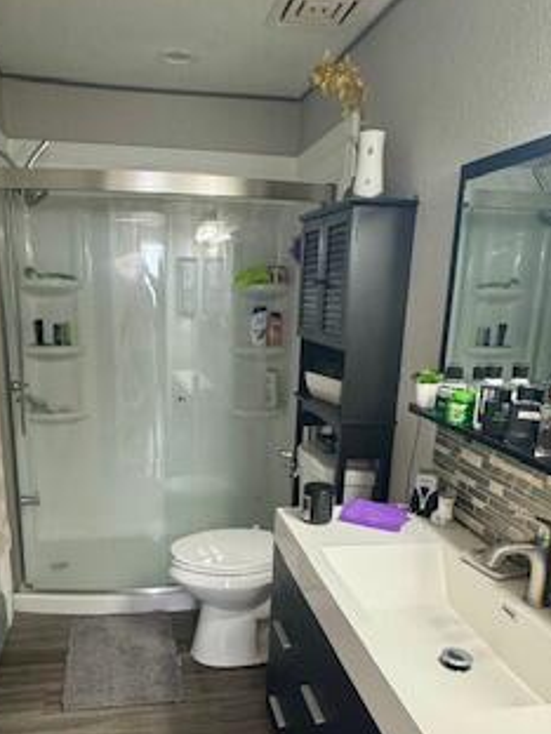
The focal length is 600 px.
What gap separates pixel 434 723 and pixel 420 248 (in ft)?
4.67

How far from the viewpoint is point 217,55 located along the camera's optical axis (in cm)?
261

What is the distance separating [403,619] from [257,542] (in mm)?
1064

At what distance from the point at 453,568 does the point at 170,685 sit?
1.29 metres

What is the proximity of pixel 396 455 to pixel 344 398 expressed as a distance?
260mm

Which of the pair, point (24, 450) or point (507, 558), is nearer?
point (507, 558)

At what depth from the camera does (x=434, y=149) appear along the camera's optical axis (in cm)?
192

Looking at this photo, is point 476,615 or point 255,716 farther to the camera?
point 255,716

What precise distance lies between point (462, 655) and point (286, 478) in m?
1.89

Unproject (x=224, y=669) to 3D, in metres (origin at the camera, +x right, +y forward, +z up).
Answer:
(-0.21, 2.27, -1.23)

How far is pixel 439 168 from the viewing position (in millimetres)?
1886

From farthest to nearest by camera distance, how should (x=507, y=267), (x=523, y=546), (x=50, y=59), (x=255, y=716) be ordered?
(x=50, y=59)
(x=255, y=716)
(x=507, y=267)
(x=523, y=546)

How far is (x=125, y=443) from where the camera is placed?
298cm

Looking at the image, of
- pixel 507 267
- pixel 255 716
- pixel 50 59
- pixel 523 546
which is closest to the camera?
pixel 523 546

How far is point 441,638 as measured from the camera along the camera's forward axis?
4.37 feet

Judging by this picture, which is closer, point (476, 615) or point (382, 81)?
point (476, 615)

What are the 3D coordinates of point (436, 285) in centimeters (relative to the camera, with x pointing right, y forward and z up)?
(46, 186, 21)

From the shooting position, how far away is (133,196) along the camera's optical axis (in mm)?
2762

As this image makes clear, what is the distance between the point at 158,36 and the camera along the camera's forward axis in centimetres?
243

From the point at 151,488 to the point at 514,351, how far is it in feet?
6.61

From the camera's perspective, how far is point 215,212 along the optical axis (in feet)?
9.79

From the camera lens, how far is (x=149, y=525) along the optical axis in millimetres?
2983

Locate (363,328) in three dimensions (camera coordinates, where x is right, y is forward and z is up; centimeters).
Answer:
(27, 199, 10)
